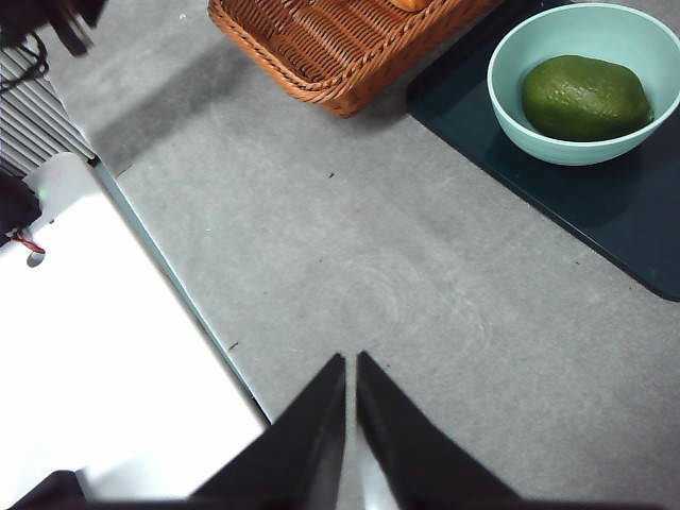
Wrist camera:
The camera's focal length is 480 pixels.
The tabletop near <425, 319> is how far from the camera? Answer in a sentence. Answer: From the viewpoint of this photo, the tabletop near <425, 319> is 33.2 centimetres away.
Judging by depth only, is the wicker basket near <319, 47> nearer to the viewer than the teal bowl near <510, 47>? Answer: no
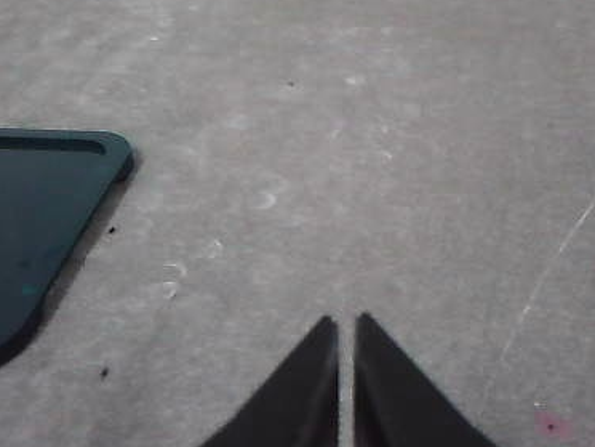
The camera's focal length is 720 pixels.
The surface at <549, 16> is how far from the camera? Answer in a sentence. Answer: From the viewpoint of this photo, the surface at <549, 16> is 52.9 centimetres away.
